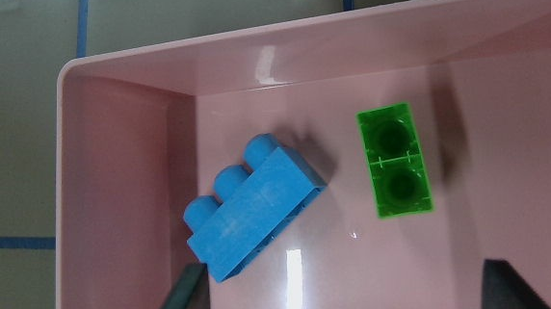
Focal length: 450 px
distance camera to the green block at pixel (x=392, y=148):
11 in
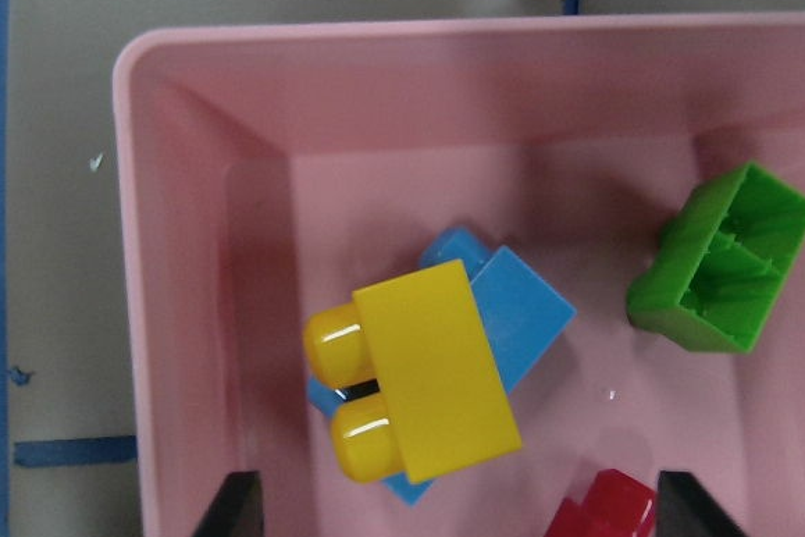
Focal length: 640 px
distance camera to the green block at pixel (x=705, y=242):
10 in
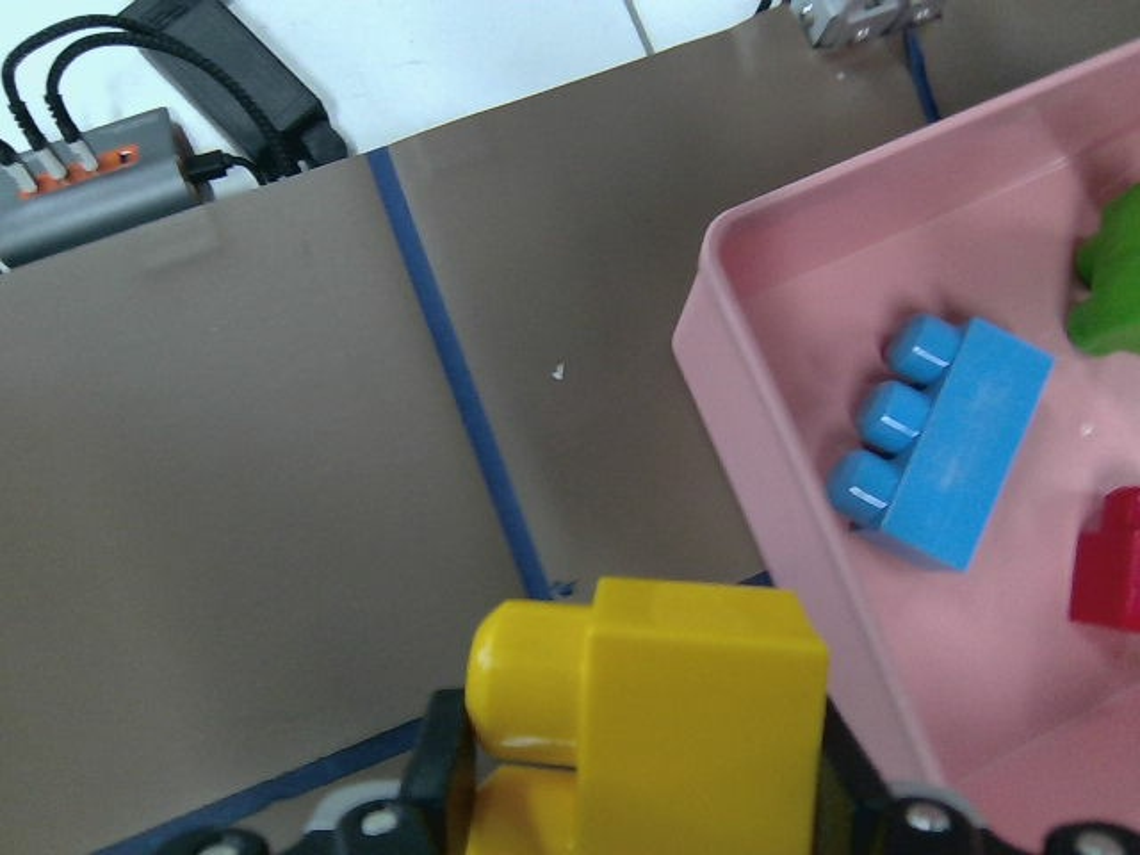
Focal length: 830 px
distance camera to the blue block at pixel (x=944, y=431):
13 in
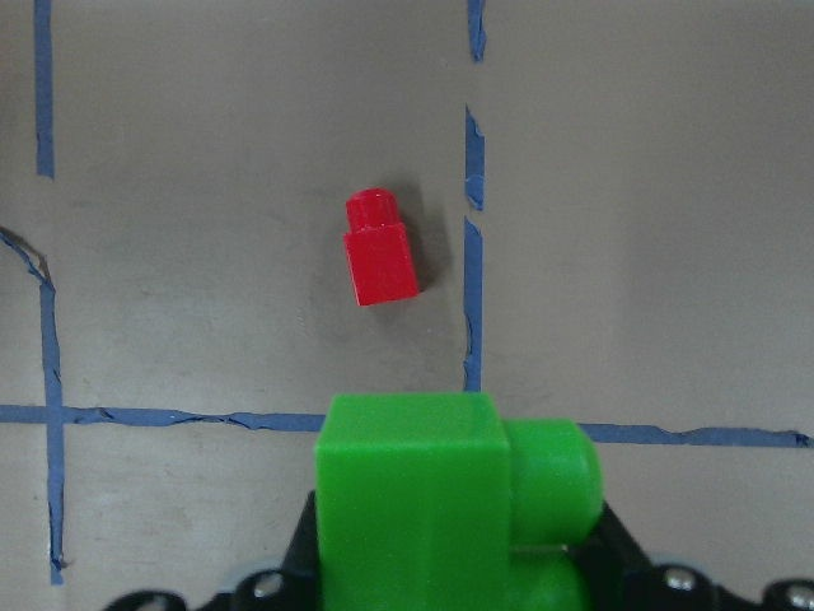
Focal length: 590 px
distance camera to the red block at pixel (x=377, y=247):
11 in
